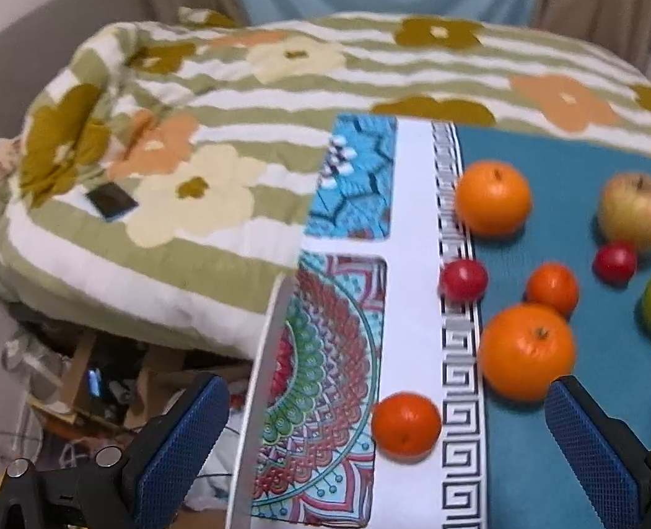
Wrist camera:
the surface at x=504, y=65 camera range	84 centimeters
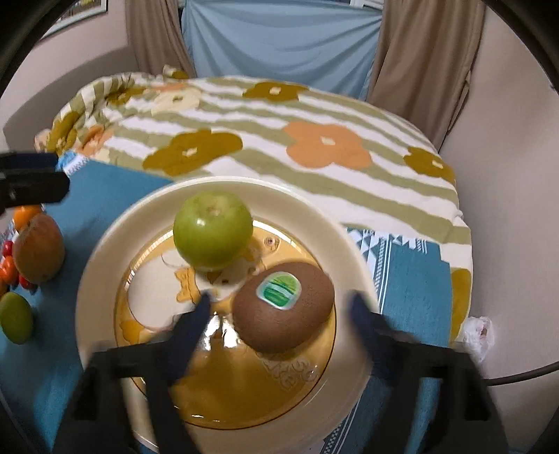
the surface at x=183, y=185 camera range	16 centimeters
